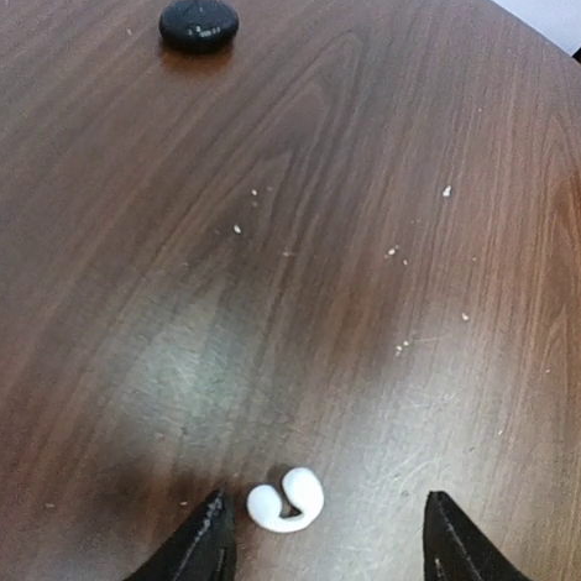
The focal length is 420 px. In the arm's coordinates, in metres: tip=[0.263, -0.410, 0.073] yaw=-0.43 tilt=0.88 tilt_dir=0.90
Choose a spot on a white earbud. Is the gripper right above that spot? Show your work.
White earbud: pixel (302, 485)
Where the gripper would land: (288, 498)
Gap right in the picture ≈ 0.006 m
Gap up in the picture ≈ 0.005 m
Picture right, in the arm's axes = (cos(yaw), sin(yaw)) = (cos(-0.43), sin(-0.43)) = (0.909, -0.417)
Picture up, in the arm's axes = (-sin(yaw), cos(yaw)) = (0.417, 0.909)
Move = gap right · picture right + gap up · picture up = 0.006 · (0.909, -0.417) + 0.005 · (0.417, 0.909) = (0.008, 0.002) m
New position = tip + move = (0.263, -0.410) + (0.008, 0.002) = (0.271, -0.408) m
Length of the move = √(0.008² + 0.002²) = 0.008 m
Lined up (within 0.02 m)? 0.008 < 0.02, so yes
